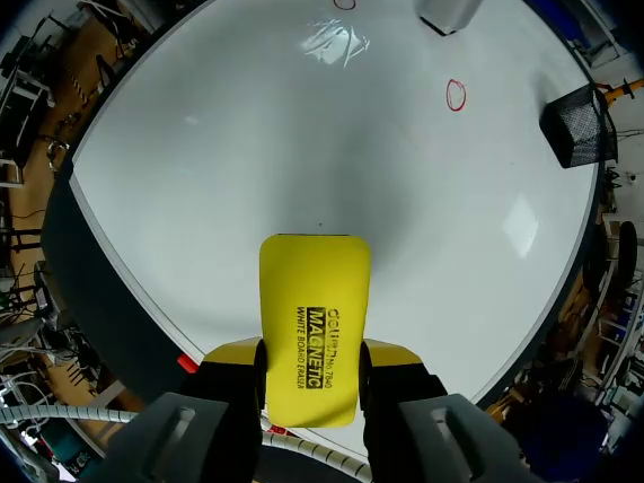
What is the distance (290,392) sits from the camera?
94 mm

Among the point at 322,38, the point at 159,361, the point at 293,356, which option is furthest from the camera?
the point at 159,361

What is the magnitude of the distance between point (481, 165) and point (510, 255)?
0.09m

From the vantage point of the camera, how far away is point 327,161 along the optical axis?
17.5cm

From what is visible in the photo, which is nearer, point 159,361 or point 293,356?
point 293,356

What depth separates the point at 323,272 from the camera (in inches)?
3.92

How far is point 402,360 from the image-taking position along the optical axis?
0.08m

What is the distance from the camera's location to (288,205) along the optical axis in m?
0.18

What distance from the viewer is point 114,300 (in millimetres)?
181

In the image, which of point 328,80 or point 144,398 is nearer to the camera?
point 328,80

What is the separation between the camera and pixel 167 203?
17.5 cm

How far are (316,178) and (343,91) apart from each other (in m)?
0.08

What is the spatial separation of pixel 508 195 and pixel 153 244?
0.34 metres

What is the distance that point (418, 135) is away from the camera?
174mm

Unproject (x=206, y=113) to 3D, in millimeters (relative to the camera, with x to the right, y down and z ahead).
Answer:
(-100, -113, 170)

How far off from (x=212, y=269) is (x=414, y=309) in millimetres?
170

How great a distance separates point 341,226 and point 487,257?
142 mm

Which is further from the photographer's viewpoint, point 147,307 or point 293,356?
point 147,307

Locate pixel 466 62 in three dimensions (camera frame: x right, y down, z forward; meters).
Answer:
(0.160, -0.193, 0.167)

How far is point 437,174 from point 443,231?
0.05m

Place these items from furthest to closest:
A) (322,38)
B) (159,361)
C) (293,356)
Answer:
(159,361)
(322,38)
(293,356)

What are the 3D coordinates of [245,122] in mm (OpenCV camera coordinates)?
(-62, -98, 171)

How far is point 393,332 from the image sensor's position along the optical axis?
18.5 cm
